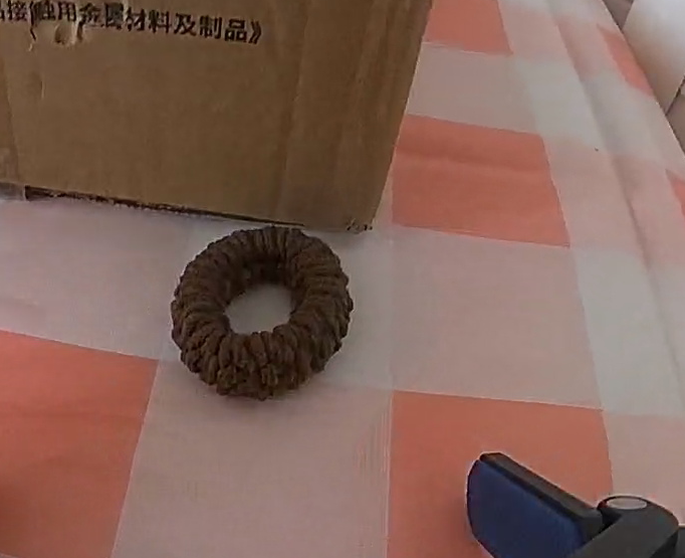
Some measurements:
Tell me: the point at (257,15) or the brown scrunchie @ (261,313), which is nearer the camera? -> the point at (257,15)
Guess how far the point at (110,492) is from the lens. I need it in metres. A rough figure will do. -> 0.15 m
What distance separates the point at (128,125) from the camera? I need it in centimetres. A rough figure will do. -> 18 cm
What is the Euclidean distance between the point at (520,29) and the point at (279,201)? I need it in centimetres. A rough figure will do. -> 18 cm
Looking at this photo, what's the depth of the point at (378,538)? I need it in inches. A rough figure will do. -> 6 in
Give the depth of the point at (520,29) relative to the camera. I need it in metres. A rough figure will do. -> 0.32 m
